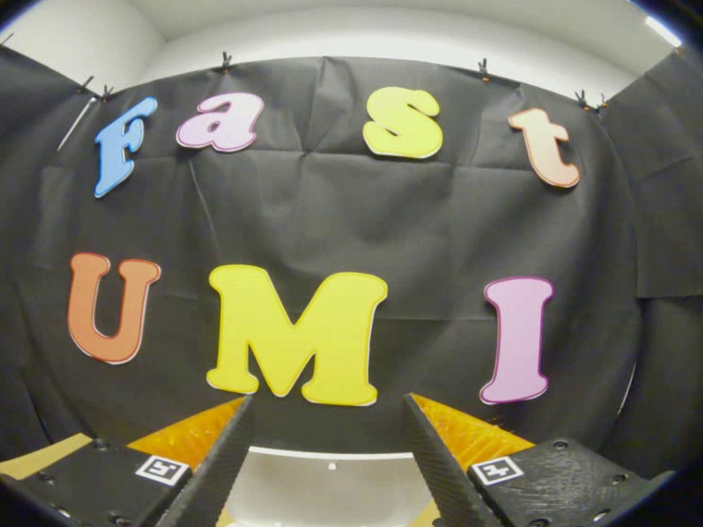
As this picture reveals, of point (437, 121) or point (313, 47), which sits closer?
point (437, 121)

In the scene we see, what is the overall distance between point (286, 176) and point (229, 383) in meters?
0.509

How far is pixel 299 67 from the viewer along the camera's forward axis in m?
0.664

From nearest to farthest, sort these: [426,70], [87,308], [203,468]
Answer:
1. [203,468]
2. [87,308]
3. [426,70]

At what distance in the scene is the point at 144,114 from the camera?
61.7cm

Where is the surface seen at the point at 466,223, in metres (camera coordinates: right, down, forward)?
(0.242, -0.096, 0.580)

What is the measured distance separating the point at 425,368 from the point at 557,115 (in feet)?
2.832

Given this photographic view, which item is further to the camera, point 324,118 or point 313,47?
point 313,47

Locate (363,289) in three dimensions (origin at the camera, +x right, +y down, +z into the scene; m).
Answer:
(0.024, 0.056, 0.551)

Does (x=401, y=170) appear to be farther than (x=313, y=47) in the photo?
No

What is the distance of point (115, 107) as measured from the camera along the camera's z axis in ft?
2.061

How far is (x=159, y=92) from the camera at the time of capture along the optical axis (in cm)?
63.8

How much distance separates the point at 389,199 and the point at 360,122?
0.785 ft

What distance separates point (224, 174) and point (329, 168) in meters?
0.239

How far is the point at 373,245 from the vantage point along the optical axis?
1.881ft

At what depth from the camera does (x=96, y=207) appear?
56.8cm

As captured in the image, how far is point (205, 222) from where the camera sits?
57.5cm

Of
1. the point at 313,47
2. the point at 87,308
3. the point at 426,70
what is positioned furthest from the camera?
the point at 313,47

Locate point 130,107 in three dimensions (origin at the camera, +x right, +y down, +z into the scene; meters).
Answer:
(-0.712, -0.593, 0.626)

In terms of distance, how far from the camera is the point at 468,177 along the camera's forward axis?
0.602 m

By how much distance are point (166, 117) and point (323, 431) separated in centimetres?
99.2

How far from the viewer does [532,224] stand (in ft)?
1.842

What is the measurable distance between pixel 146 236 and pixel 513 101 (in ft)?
3.443
